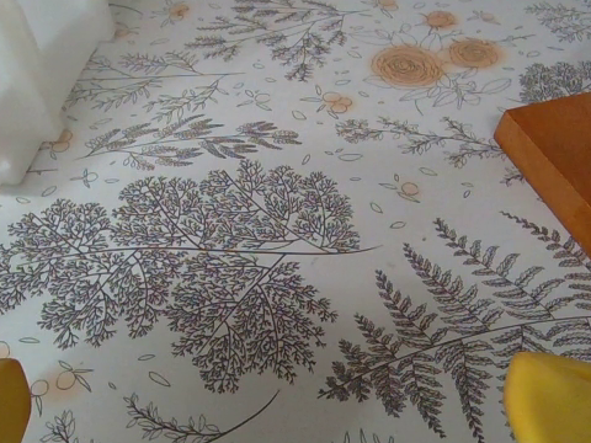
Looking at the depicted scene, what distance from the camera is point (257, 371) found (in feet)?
0.557

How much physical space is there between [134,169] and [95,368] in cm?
9.7

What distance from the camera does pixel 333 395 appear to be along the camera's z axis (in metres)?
0.165

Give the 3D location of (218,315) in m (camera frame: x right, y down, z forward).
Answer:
(-0.029, 0.035, 0.181)

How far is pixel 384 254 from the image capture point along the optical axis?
19.9 cm

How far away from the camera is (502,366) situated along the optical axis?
0.565 feet

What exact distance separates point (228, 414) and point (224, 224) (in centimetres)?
7.8

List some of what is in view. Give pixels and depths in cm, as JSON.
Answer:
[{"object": "orange-brown plate", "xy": [590, 175], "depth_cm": 20.2}, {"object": "white container", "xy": [25, 39], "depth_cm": 20.4}]

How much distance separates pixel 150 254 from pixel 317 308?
0.236 feet

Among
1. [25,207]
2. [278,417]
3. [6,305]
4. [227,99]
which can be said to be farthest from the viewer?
[227,99]

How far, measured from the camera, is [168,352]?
0.566 ft

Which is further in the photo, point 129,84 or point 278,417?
point 129,84

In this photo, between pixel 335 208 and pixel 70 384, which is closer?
pixel 70 384

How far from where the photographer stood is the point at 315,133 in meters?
0.241

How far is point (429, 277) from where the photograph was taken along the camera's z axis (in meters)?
0.193

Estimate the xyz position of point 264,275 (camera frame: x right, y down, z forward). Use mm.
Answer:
(-13, 21, 192)

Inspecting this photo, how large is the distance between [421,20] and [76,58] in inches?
8.39

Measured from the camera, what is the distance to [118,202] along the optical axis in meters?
0.214
